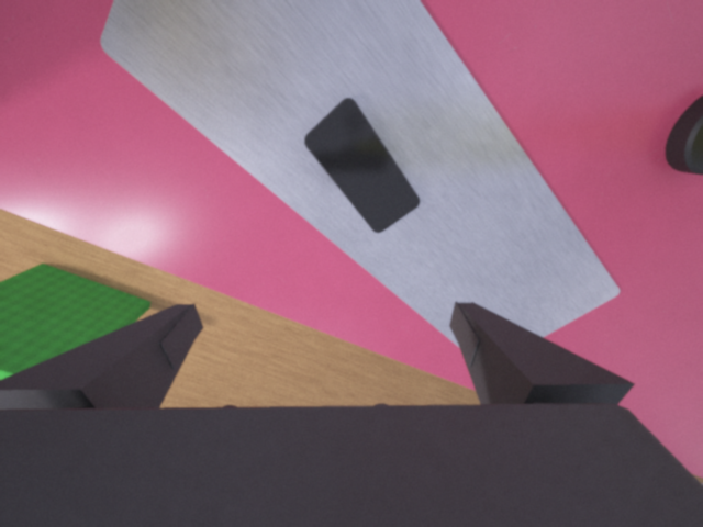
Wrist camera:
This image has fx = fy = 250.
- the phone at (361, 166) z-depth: 288 mm.
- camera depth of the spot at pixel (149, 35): 242 mm.
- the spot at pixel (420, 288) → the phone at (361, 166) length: 193 mm.
